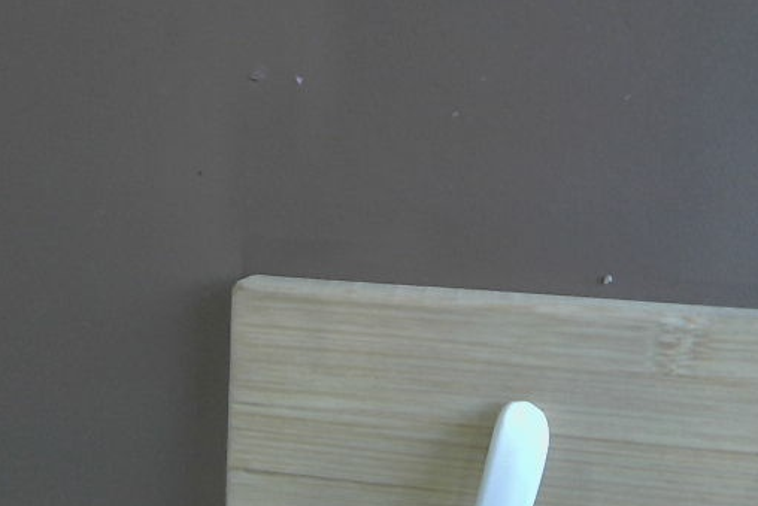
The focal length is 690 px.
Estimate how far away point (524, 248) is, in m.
0.23
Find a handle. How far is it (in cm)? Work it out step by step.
Location: (521, 435)
Edges: (480, 482), (534, 495)
Size in pixels = sqrt((534 - 480)^2 + (495 - 482)^2) = 56 px
True size ≈ 1.6 cm
Distance from the camera = focal length * true size / size in pixels = 690 * 1.6 / 56 = 19.7 cm
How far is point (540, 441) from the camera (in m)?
0.21
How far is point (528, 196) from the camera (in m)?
0.23
